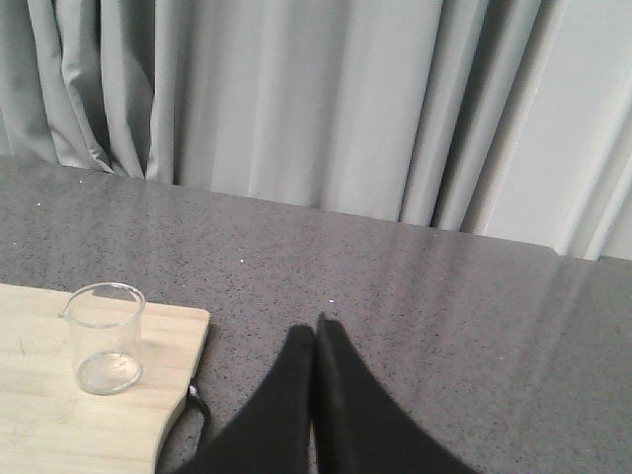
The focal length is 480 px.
the spot at pixel (158,153) observed depth:
69.8 centimeters
farther object (the spot at pixel (499,377) | the spot at pixel (517,439)):
the spot at pixel (499,377)
the spot at pixel (581,225) depth estimate:
72.3 centimeters
measured depth of the spot at pixel (233,247):
58.3 centimeters
measured distance the spot at pixel (517,439) to the spot at pixel (499,377):
7.1 centimeters
the spot at pixel (384,325) observed depth:
49.1 centimeters
